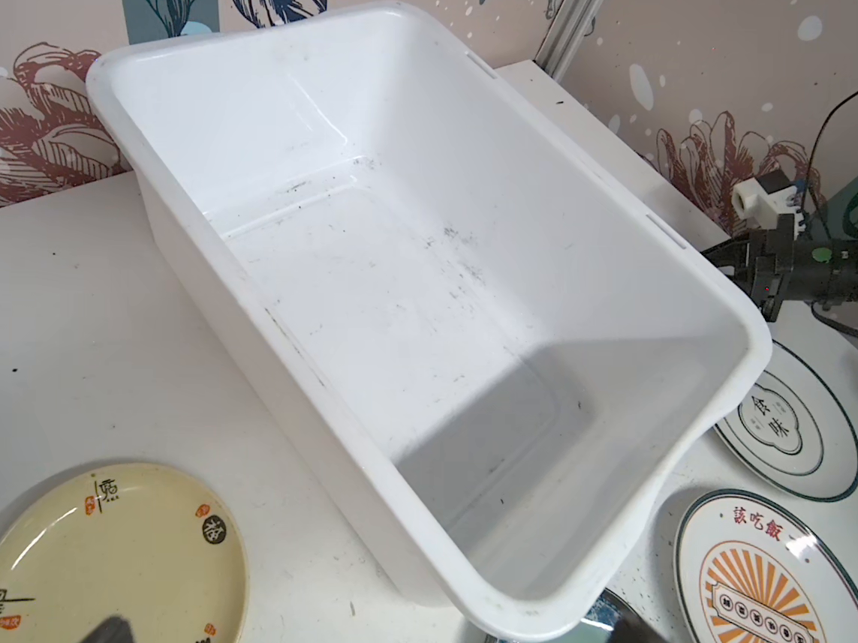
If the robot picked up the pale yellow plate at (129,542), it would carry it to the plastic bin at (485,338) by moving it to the right in the frame.
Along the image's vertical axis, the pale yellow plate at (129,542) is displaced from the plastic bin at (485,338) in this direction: down.
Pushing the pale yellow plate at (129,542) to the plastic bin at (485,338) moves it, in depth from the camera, farther
